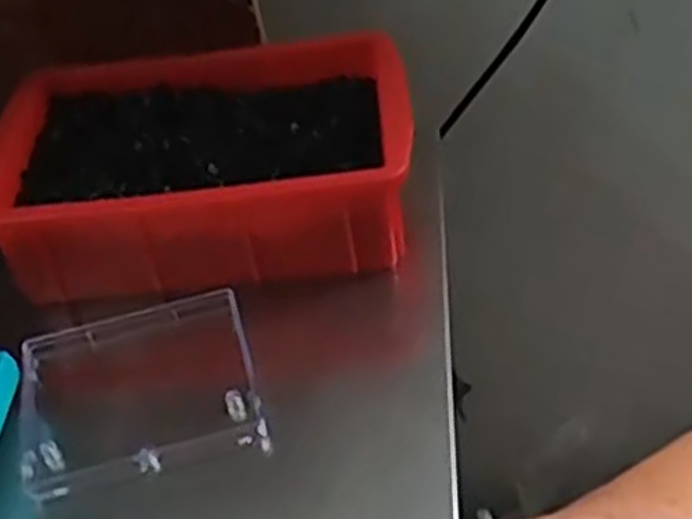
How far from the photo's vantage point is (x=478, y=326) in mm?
796

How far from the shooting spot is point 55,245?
16.66 inches

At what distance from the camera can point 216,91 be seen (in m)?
0.504

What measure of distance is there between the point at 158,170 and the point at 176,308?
76mm

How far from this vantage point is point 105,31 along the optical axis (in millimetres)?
497

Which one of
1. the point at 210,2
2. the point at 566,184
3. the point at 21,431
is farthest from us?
the point at 566,184

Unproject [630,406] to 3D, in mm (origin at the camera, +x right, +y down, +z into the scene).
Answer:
(247, 128, 808)

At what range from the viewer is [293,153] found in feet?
1.528

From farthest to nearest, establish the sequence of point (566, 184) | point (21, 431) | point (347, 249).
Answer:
point (566, 184) → point (347, 249) → point (21, 431)

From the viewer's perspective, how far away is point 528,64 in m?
0.718

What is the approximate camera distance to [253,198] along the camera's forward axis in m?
0.409

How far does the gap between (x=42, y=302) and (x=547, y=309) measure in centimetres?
46.9

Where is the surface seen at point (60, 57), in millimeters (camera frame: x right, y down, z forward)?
(-155, -110, 507)

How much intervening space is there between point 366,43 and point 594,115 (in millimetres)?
300

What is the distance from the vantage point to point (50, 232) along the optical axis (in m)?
0.418

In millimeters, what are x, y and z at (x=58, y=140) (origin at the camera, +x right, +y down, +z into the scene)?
(-148, -61, 480)

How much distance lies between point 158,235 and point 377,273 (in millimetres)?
104

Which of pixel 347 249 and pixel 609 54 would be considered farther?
pixel 609 54

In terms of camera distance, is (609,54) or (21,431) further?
(609,54)

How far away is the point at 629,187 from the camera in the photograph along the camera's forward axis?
29.79 inches

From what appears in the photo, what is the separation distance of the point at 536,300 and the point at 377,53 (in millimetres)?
369

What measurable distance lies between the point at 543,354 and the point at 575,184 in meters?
0.147

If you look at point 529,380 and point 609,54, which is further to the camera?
point 529,380
